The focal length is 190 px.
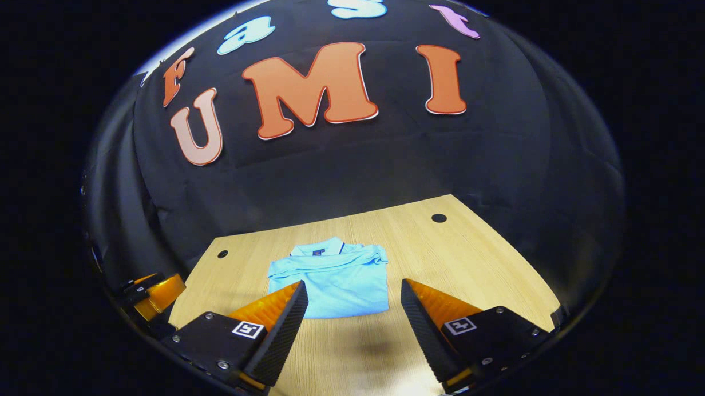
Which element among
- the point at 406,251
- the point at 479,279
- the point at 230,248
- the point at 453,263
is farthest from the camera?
the point at 230,248

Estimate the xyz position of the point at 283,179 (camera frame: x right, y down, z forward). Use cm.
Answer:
(-21.1, -6.7, 53.3)

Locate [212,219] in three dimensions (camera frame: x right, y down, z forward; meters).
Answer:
(-0.553, 0.091, 0.562)

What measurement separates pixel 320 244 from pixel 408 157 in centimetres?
40.3

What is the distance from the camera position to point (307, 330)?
0.25 m

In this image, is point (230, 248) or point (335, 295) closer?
point (335, 295)

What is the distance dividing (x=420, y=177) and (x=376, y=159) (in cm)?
17.4

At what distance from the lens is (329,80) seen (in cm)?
35.9

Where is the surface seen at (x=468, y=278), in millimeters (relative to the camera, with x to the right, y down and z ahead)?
(244, 185, 291)

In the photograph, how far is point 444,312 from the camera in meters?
0.08

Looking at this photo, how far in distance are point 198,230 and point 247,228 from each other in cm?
22.7

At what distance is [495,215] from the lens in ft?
1.82

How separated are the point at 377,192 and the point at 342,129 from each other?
268 millimetres

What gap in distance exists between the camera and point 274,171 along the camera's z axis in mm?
506

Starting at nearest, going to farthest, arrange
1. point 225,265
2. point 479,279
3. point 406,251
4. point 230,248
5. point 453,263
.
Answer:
point 479,279, point 453,263, point 406,251, point 225,265, point 230,248

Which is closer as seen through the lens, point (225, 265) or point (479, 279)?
point (479, 279)

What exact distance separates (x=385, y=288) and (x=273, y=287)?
0.27 metres

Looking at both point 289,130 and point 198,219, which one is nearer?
point 289,130

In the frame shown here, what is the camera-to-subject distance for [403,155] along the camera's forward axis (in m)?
0.53

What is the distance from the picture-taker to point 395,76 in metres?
0.36

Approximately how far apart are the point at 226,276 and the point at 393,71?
826 mm

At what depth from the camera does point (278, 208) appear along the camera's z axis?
1.981 ft

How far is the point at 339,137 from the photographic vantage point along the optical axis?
47.0cm
